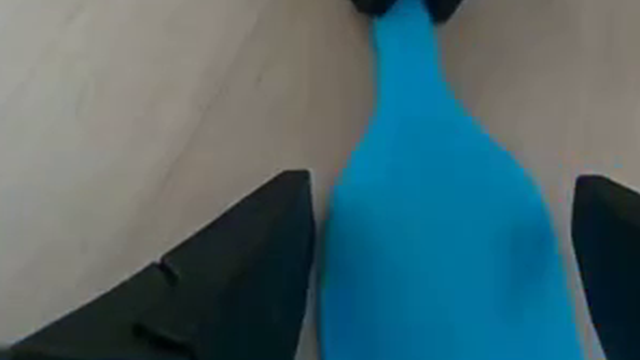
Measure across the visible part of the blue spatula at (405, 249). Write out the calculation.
Physical size ≈ 3.8 cm
Edge pixels: (325, 266), (549, 221)
Size in the image = √((549 - 325)² + (266 - 221)²) = 228 px
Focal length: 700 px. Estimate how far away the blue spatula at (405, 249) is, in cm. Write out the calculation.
Depth = focal length · physical size / size in the image = 700 · 3.8 / 228 = 11.7 cm
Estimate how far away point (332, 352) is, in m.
0.105
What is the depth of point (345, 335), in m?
0.106
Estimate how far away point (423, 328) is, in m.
0.108
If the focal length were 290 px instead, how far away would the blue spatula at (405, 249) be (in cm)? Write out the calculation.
Depth = focal length · physical size / size in the image = 290 · 3.8 / 228 = 4.8 cm
